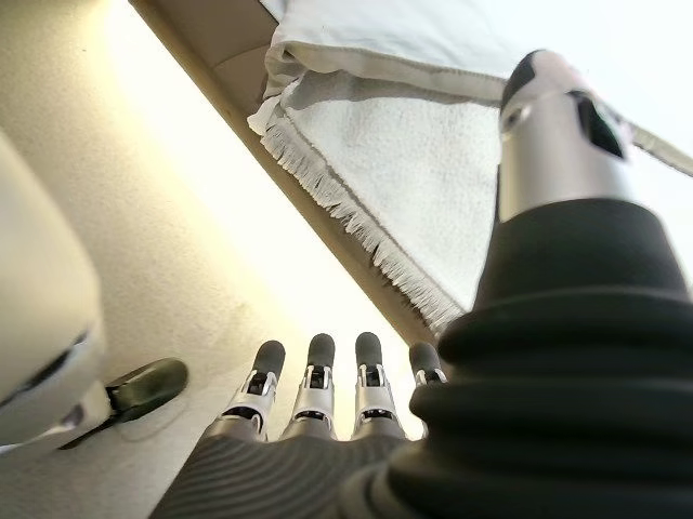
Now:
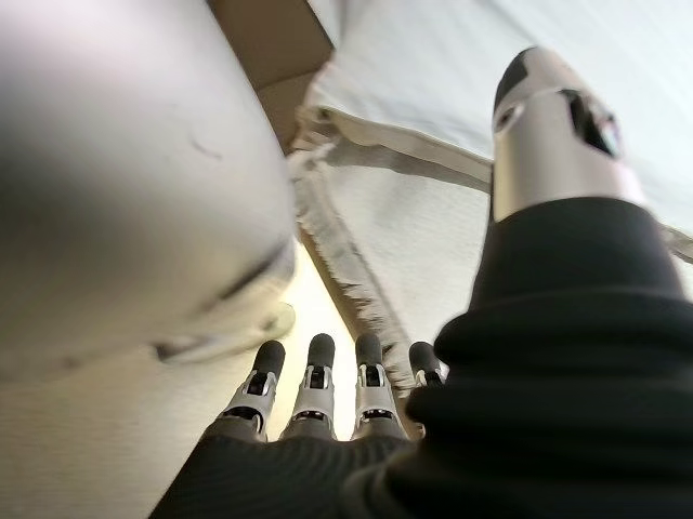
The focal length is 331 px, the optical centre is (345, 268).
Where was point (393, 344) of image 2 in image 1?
[379, 242]
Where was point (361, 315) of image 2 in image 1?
[346, 231]
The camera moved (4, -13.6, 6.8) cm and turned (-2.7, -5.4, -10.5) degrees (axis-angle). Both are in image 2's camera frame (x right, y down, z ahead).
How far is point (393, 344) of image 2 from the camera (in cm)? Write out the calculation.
Same point in image 1: (379, 242)
Lens distortion: small
With the camera's turn undone = (379, 242) rotated by (2.7, 5.4, 10.5) degrees = (417, 235)
Disparity in y = 235 − 344 = -109 px
Pixels from centre = 235 − 268 = -33 px
Depth = (focal length × move down − pixels from centre × move ahead) ÷ disparity = (331 × (-13.6) − (-33) × 6.8) ÷ (-109) = (-4501.6 − (-224.4)) ÷ (-109) = -4277.2 ÷ (-109) = 39.2 cm
